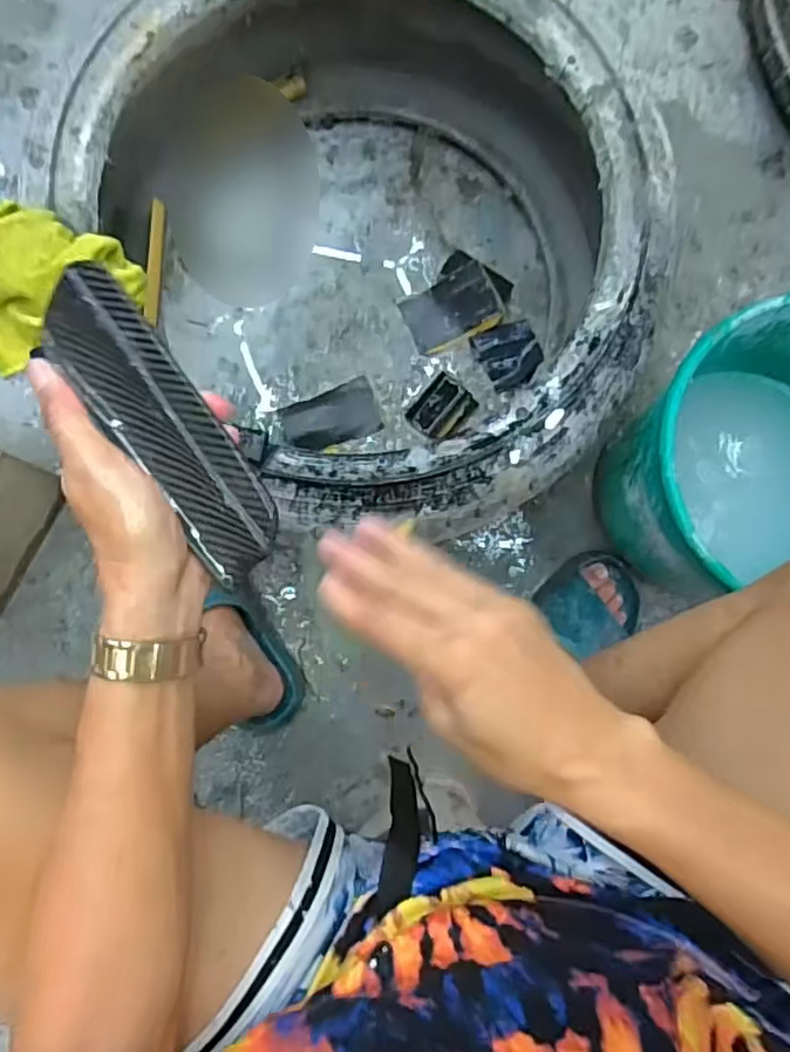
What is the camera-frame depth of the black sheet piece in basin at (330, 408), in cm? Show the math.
Edges: (283, 440), (377, 401)
True span across the view ≈ 12.2 cm
Apparent span = √((377 - 283)² + (440 - 401)²) = 102 px
Focal length ≈ 680 px
Depth = focal length · true span / apparent span = 680 · 12.2 / 102 = 81.3 cm
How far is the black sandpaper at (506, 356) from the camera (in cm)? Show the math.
Edges: (494, 326), (524, 385)
True span across the view ≈ 8.0 cm
Apparent span = √((524 - 494)² + (385 - 326)²) = 66 px
Depth = focal length · true span / apparent span = 680 · 8.0 / 66 = 82.4 cm
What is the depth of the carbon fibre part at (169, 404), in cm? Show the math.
Edges: (55, 288), (266, 558)
True span across the view ≈ 17.4 cm
Apparent span = √((266 - 55)² + (558 - 288)²) = 343 px
Depth = focal length · true span / apparent span = 680 · 17.4 / 343 = 34.5 cm
